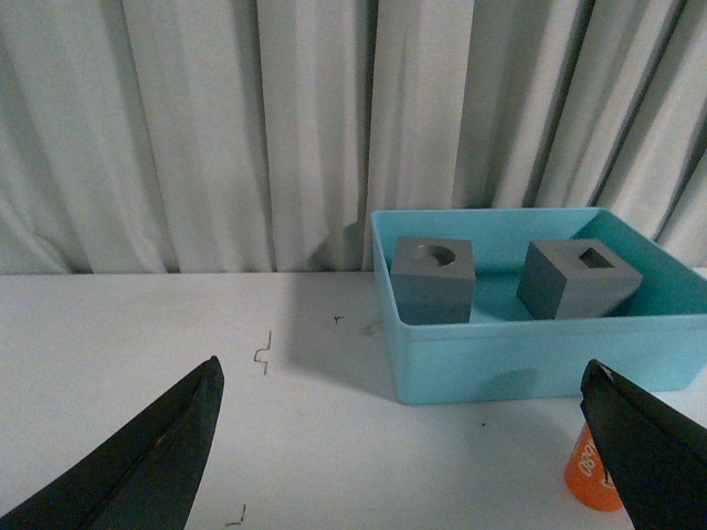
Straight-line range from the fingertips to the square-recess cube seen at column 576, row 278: 42.9 cm.
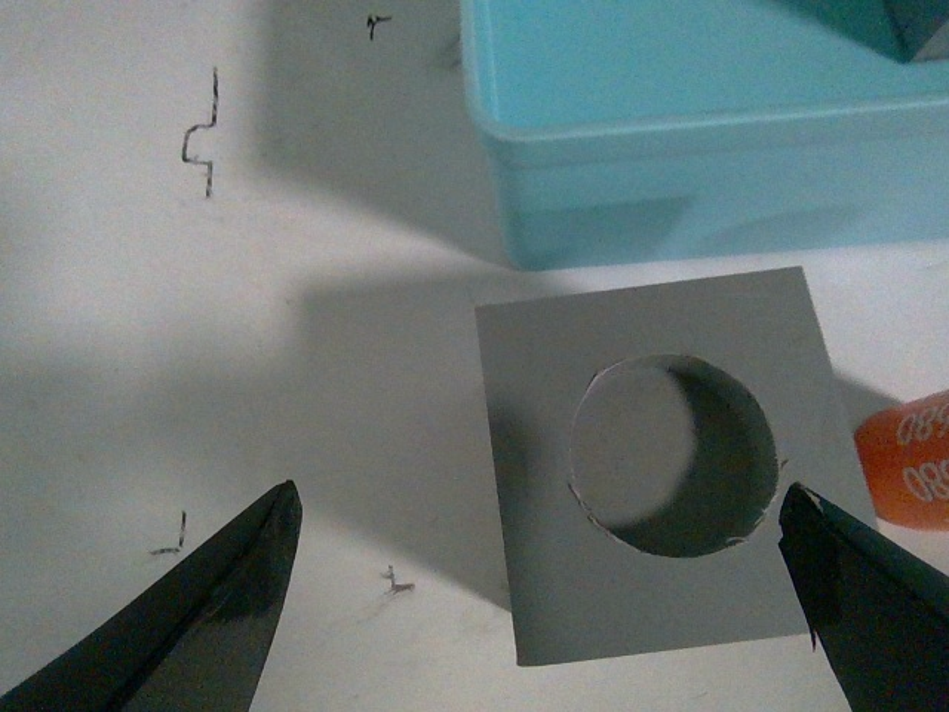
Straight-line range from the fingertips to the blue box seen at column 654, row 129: 9.9 cm.
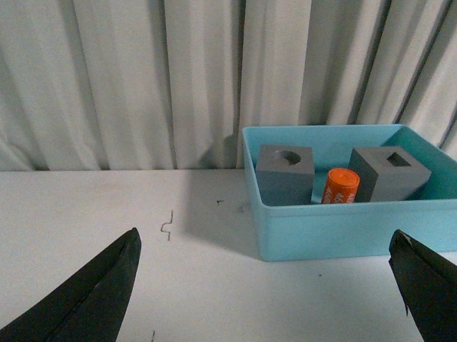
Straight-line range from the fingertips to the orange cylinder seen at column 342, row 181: 36.1 cm.
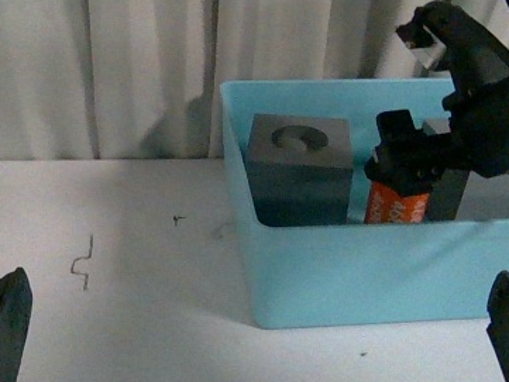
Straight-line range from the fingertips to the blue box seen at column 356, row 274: 31.2 cm.
